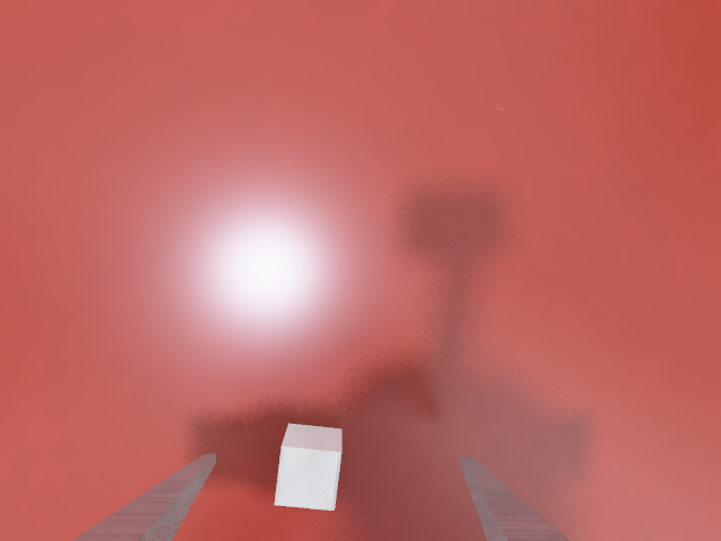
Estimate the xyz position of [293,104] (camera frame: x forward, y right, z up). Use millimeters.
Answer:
(173, -29, 71)

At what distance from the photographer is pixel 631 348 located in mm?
184

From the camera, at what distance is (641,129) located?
7.05 inches

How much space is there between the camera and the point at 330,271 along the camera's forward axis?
0.579ft

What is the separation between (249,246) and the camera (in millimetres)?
175

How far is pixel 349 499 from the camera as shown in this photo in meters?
0.182

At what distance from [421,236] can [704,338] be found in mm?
138

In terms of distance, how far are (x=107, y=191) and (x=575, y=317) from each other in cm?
21.1

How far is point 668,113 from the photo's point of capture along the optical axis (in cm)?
17.9

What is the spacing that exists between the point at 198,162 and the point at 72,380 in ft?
0.355

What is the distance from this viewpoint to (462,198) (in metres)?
0.177

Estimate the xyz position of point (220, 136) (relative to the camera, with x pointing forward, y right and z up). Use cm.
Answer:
(17.2, -6.0, 5.7)

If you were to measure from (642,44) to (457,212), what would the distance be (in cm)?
10.9

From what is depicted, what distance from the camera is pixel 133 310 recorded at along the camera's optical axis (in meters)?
0.174

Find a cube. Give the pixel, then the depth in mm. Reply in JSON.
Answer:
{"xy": [309, 467], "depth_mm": 156}
